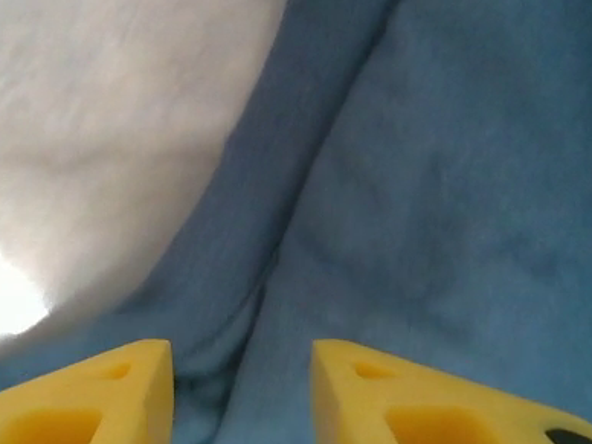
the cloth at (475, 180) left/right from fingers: 3.9 centimeters to the right
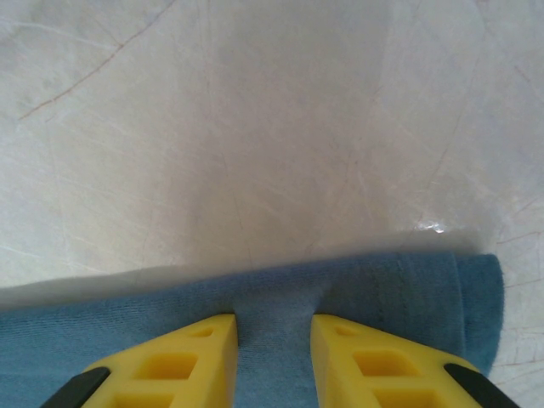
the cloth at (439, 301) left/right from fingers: 4.0 centimeters to the right
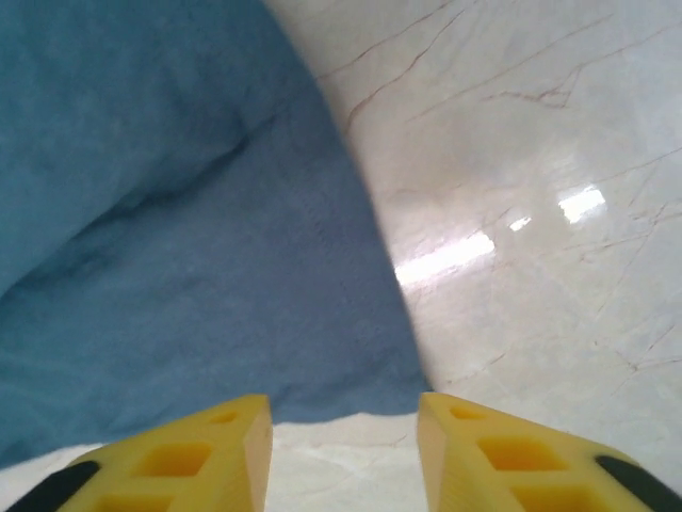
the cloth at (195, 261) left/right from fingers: 5.2 centimeters to the left
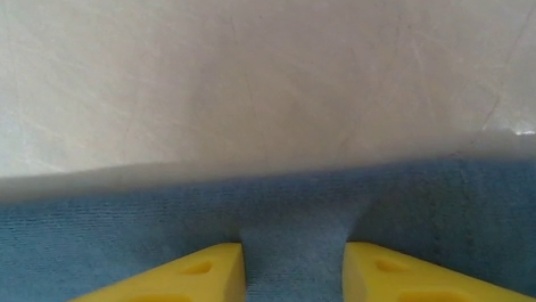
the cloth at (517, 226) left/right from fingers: 4.0 centimeters to the right
